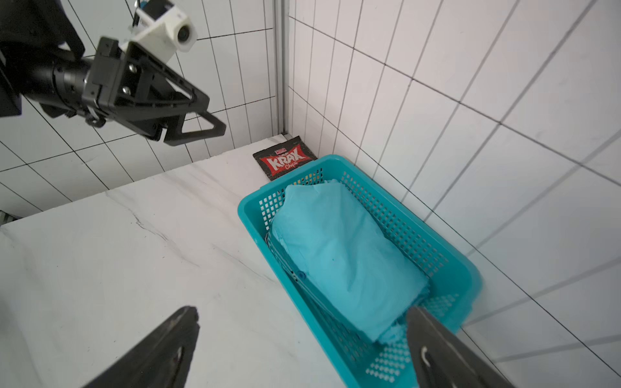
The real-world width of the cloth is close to 15.6 cm.
